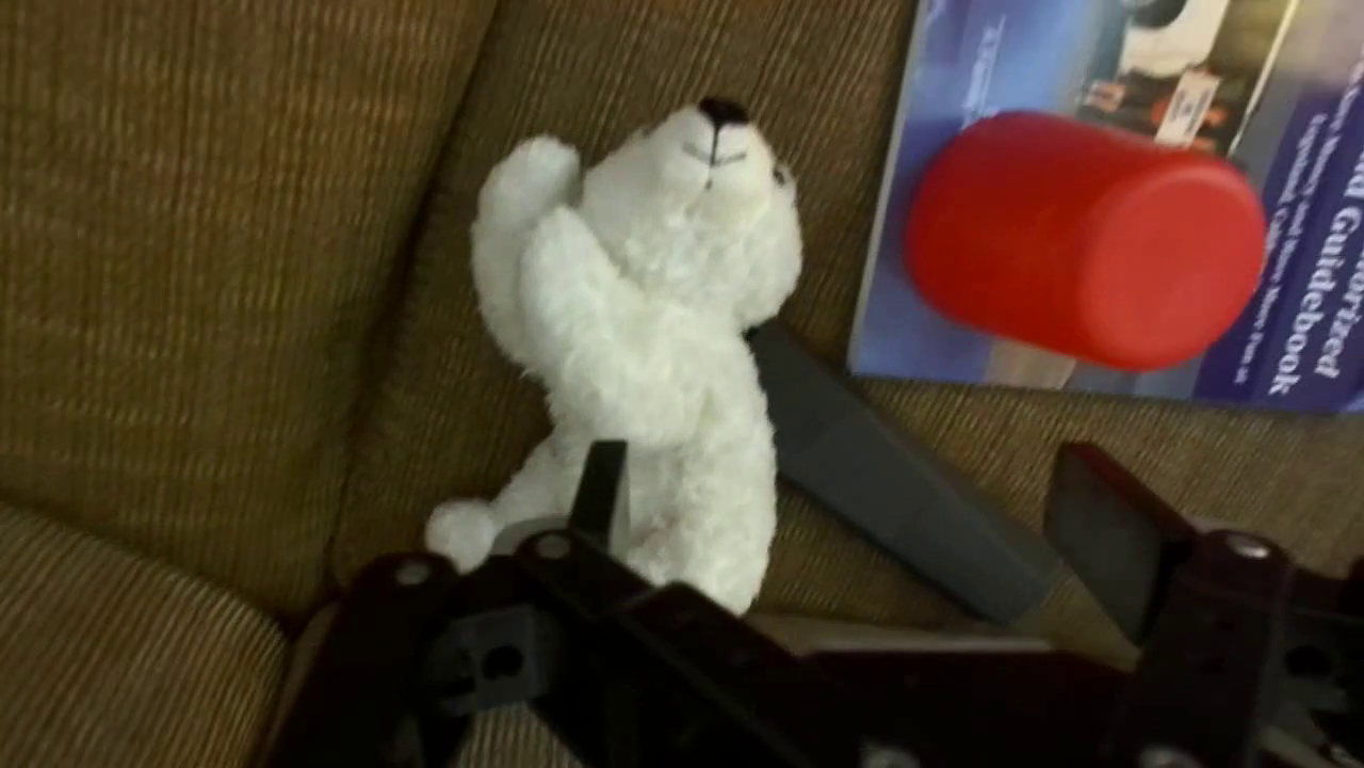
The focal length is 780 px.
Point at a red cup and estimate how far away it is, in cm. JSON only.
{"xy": [1076, 239], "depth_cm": 20.1}
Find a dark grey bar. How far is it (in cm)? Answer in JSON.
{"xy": [906, 480], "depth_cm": 29.5}
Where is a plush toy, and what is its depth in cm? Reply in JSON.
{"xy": [660, 341], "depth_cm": 21.6}
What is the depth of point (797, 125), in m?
0.27
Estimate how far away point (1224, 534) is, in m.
0.12
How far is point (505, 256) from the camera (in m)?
0.24
